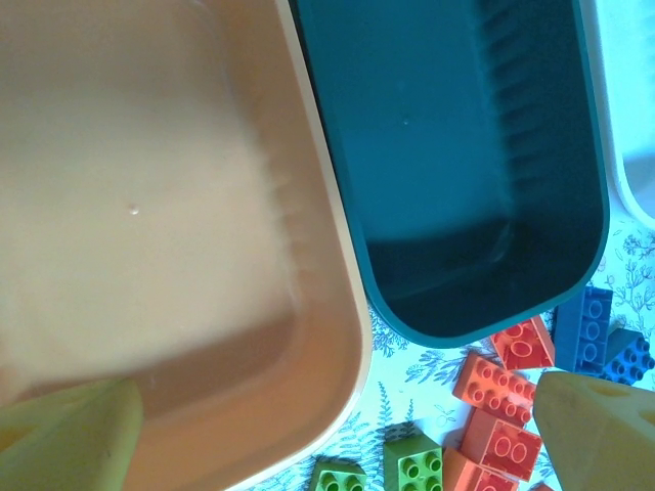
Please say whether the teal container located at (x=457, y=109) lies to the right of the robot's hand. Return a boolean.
true
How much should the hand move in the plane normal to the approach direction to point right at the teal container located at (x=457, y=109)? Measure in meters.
right 0.08 / up 0.04
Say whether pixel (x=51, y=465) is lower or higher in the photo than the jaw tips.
lower
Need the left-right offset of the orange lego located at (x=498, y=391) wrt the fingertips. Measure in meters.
right 0.11
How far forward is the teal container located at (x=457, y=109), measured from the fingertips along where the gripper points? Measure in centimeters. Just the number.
21
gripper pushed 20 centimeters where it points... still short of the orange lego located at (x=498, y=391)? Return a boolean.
false
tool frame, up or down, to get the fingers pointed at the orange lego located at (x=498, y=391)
down
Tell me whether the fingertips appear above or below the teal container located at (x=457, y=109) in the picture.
below
